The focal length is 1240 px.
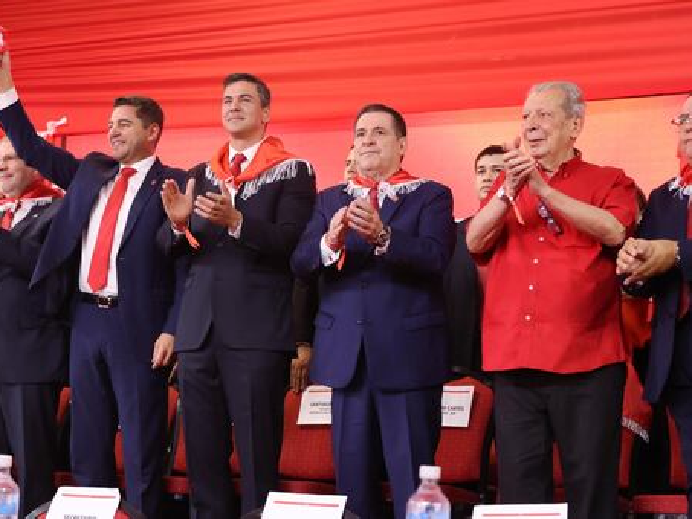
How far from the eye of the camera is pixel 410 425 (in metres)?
3.52

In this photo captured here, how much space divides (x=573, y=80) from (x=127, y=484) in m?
2.77

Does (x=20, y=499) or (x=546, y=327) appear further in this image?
(x=20, y=499)

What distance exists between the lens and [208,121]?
6450mm

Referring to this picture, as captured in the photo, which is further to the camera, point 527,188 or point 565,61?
point 565,61

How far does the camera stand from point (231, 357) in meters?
3.78

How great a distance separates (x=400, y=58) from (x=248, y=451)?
9.04ft

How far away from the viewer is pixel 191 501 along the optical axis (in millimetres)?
3862

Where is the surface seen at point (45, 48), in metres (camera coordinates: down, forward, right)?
(-1.18, 6.98, -1.68)

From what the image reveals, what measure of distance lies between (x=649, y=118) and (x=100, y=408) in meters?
2.78

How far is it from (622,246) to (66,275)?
1.93m

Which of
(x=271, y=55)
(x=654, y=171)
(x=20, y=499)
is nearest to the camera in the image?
(x=20, y=499)

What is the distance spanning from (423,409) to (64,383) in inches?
57.0

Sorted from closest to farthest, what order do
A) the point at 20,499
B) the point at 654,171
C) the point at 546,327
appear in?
the point at 546,327 < the point at 20,499 < the point at 654,171

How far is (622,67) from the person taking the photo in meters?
5.40

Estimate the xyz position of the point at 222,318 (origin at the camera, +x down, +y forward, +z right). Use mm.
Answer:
(180, 3792, -377)

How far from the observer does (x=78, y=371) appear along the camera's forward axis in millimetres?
4040

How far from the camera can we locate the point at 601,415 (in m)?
3.24

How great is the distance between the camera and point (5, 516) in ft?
10.4

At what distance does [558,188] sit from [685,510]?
102cm

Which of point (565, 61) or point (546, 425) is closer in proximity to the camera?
point (546, 425)

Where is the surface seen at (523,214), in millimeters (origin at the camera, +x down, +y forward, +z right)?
(-126, 3453, 496)

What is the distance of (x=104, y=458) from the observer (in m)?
4.03
